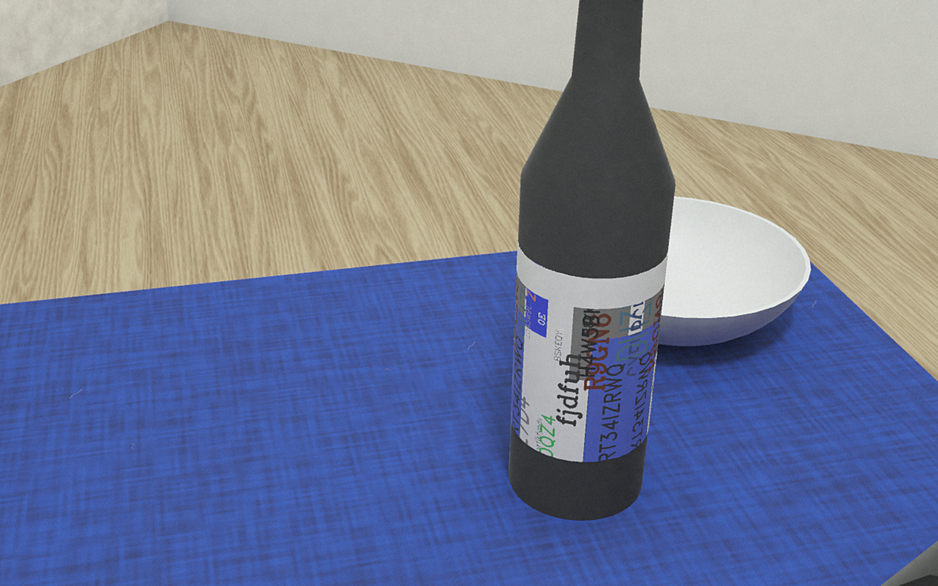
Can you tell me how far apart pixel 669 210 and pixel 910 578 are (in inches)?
11.33

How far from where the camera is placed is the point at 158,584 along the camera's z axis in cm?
59.0

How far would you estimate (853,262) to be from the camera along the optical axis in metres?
2.370

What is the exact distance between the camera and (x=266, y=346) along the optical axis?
0.786m

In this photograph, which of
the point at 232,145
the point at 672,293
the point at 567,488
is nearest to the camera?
the point at 567,488

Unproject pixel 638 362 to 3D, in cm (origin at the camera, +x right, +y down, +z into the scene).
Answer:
(8.6, 3.6, 59.7)

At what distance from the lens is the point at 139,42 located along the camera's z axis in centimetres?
354.0

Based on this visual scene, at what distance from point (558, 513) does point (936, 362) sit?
5.277 feet

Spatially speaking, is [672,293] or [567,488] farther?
[672,293]

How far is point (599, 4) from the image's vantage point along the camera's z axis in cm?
52.3

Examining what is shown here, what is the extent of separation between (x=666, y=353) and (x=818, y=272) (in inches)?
6.96

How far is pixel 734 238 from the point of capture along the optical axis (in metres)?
0.867

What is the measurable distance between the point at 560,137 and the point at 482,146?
233.4 cm

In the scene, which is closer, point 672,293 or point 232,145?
point 672,293

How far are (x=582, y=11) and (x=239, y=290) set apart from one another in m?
0.407

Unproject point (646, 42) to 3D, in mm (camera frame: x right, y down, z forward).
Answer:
(461, -651, 3047)

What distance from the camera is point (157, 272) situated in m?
2.288

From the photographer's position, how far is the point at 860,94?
2860 mm

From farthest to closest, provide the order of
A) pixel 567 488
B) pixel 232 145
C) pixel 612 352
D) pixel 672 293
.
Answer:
pixel 232 145 → pixel 672 293 → pixel 567 488 → pixel 612 352

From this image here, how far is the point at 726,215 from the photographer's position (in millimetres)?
871

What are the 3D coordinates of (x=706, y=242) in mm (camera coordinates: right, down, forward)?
(177, -37, 876)

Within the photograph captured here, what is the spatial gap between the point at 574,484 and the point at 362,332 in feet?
0.761

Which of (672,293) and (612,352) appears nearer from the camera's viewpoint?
(612,352)
